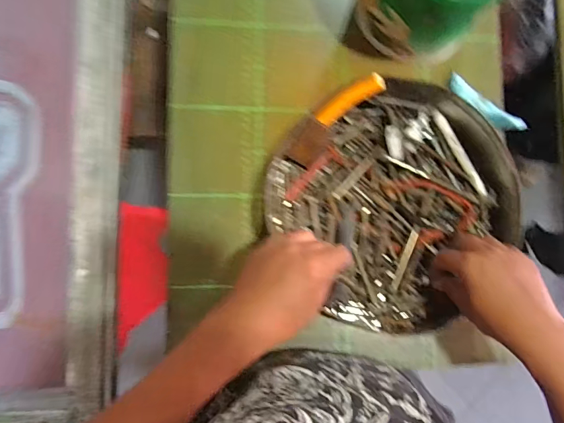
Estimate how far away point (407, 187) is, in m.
0.453
